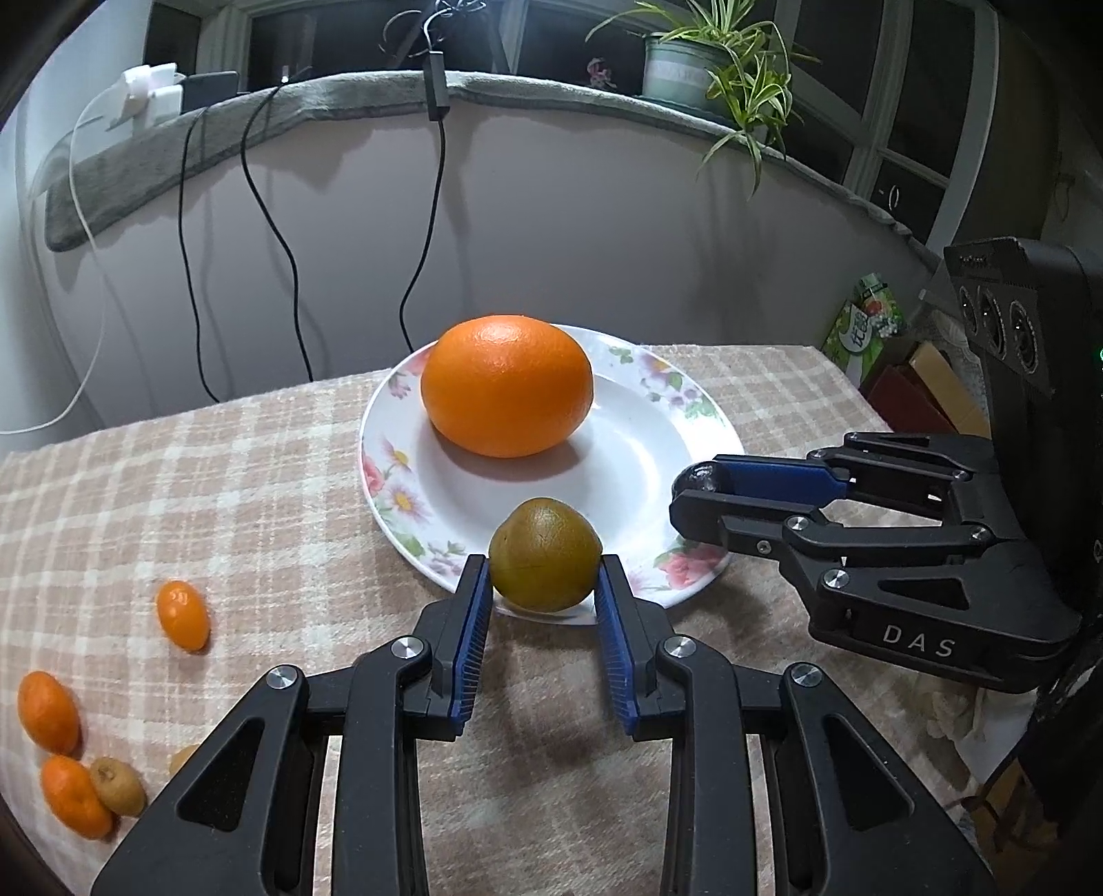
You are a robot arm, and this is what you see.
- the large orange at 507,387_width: 7.5 centimetres
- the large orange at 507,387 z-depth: 16.5 centimetres
